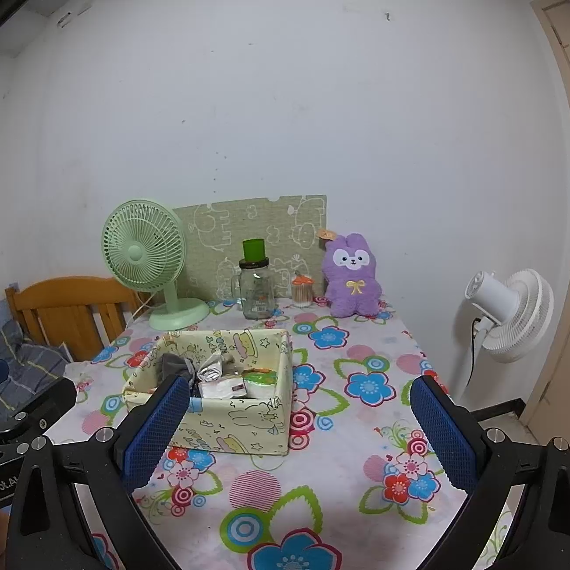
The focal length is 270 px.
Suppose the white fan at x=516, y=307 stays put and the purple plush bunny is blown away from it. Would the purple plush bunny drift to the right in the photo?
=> no
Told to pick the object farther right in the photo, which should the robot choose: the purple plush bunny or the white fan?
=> the white fan
